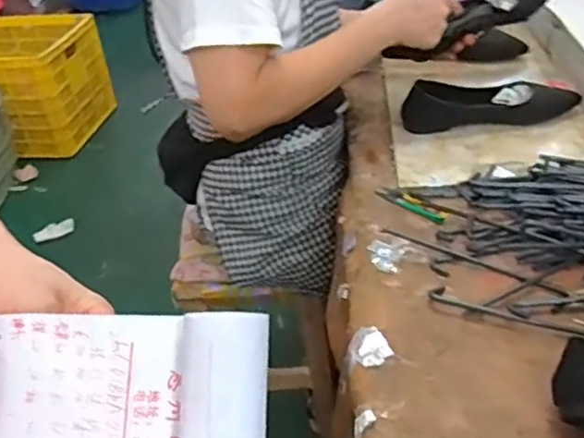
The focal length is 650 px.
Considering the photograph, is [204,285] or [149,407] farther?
[204,285]

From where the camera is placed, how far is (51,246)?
2016mm

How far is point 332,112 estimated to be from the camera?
946 mm

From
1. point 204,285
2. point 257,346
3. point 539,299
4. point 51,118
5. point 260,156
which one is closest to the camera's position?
point 257,346

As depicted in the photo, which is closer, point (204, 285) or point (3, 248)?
point (3, 248)

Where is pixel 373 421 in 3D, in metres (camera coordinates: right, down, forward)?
(0.072, 0.178, 0.571)

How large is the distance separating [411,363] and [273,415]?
73.6 cm

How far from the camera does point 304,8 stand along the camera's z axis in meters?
0.818

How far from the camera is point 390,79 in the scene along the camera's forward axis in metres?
1.077

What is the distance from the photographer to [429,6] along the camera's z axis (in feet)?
2.738

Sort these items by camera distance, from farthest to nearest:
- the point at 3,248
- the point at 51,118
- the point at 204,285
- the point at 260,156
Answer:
the point at 51,118
the point at 204,285
the point at 260,156
the point at 3,248

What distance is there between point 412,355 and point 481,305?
97 millimetres

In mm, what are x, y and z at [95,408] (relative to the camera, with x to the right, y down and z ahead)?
(-91, 88, 304)

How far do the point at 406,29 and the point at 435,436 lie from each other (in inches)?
19.49

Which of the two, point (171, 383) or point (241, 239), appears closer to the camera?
point (171, 383)

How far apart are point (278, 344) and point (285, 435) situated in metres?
0.264

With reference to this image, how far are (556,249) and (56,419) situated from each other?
0.550 metres

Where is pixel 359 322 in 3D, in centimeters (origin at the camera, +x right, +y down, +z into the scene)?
(7.0, 10.7, 66.8)

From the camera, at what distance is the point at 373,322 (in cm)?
66.7

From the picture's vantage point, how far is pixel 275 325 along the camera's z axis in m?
1.095

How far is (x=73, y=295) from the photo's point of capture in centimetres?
35.3

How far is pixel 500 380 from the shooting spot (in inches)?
23.58

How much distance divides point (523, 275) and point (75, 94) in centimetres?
210.7
